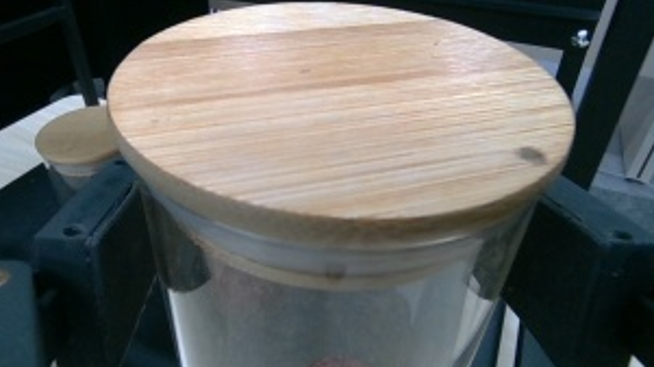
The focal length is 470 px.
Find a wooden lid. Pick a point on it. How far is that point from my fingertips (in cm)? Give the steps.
Where the fingertips would meet: pixel (312, 173), depth ~ 11.2 cm
Wooden lid: pixel (337, 124), depth ~ 5.3 cm
Ahead = object depth - fingertip depth = 5.3 - 11.2 = -5.9 cm
Right of the fingertips ~ -0.2 cm
Down from the fingertips ~ -0.9 cm
Total distance = sqrt(ahead**2 + right**2 + down**2) = sqrt((-5.9)**2 + (-0.2)**2 + (-0.9)**2) = 6.0 cm
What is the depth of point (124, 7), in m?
1.467
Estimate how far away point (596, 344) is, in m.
0.069
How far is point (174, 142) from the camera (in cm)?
5.0
